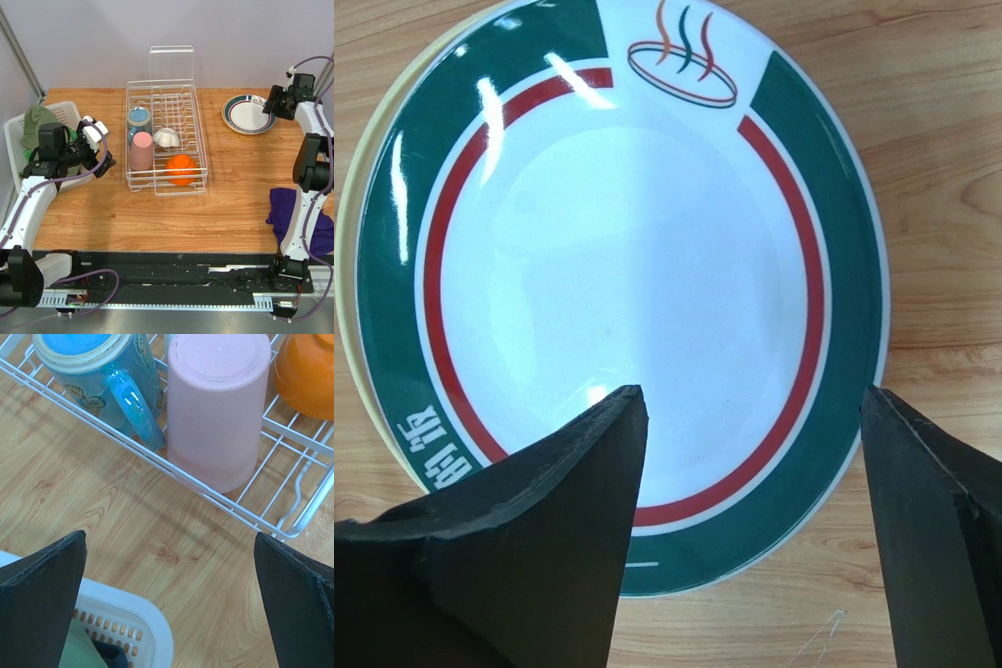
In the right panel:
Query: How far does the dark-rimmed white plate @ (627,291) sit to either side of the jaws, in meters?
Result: left: 0.044 meters
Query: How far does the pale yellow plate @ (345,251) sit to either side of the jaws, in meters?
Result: left: 0.154 meters
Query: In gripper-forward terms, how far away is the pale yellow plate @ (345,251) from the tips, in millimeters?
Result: 84 millimeters
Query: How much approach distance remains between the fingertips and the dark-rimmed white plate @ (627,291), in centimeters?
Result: 6.3 centimeters
